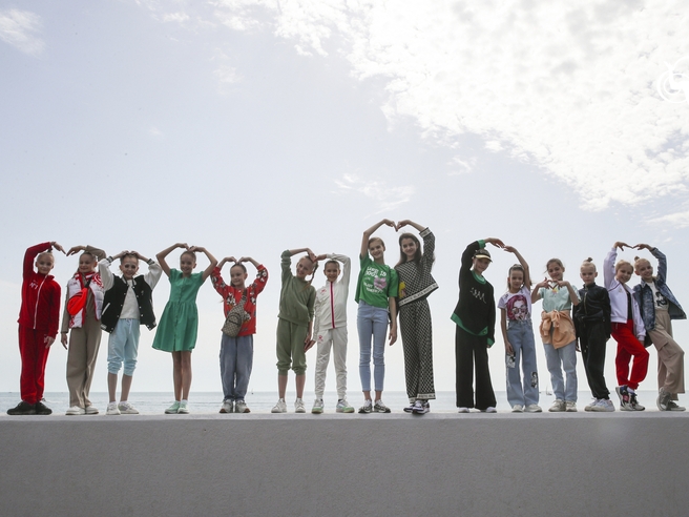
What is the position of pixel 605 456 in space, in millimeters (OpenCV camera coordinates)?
(2038, 1547, 4175)

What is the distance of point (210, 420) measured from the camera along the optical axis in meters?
4.01

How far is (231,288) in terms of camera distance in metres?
5.28

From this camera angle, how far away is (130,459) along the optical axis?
3.93 m

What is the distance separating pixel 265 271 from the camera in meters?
5.34

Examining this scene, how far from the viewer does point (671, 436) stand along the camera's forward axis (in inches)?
169

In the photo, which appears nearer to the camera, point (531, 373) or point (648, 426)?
point (648, 426)

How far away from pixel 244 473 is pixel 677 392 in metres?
4.38

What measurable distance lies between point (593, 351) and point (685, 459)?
1.22 m

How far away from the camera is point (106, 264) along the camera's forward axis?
511cm

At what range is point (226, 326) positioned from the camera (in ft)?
16.6

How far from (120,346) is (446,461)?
10.1ft

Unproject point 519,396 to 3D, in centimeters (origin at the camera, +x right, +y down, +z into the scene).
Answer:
(167, 132, 509)

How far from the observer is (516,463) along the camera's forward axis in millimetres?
4096

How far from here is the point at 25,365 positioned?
476 centimetres

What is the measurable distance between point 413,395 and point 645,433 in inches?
73.7

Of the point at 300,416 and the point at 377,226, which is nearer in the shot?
the point at 300,416

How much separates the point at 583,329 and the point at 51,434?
4781 mm

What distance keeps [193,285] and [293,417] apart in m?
1.86

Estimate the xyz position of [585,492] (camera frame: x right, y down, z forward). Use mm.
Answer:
(1854, 1799, 4113)
